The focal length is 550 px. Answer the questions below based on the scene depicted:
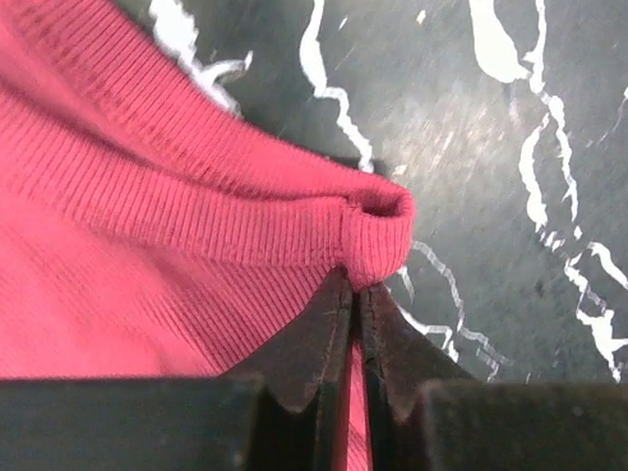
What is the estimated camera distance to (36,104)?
0.420 ft

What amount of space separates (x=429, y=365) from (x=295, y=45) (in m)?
0.08

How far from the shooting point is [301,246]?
13.6cm

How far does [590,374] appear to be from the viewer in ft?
0.56

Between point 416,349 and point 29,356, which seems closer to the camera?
point 416,349

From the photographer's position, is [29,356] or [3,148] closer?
[3,148]

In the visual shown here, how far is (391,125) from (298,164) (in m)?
0.03

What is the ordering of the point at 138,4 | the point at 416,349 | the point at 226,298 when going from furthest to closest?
the point at 226,298 → the point at 138,4 → the point at 416,349

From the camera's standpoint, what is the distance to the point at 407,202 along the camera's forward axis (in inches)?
5.33

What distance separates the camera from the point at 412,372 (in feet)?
0.27

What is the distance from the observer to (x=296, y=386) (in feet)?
0.25

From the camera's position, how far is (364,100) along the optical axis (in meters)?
0.13

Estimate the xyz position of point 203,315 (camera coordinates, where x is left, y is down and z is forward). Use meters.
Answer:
(0.028, 0.021, 0.147)

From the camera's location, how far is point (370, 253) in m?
0.13

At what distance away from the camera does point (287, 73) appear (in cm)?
13.1

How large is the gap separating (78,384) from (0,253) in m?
0.12

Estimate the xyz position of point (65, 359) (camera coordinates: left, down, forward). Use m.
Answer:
(0.064, 0.032, 0.150)

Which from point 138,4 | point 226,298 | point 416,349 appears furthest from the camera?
point 226,298

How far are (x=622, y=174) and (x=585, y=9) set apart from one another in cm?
4.7

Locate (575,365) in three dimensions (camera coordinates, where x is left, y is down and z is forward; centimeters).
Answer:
(-8.4, 4.2, 17.1)

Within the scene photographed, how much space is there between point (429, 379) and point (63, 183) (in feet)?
0.31

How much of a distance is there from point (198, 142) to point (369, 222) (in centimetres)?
4.4
